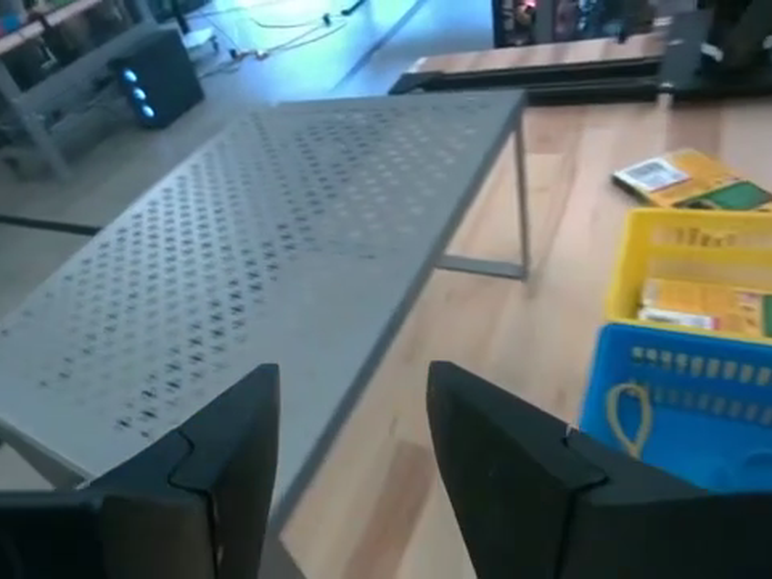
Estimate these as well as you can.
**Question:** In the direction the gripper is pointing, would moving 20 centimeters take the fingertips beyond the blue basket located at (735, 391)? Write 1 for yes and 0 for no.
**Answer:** 1

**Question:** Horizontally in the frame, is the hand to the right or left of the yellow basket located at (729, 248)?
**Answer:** Left

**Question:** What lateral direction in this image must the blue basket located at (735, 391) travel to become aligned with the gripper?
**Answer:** Left

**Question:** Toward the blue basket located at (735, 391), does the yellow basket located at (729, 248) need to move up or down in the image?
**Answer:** Down

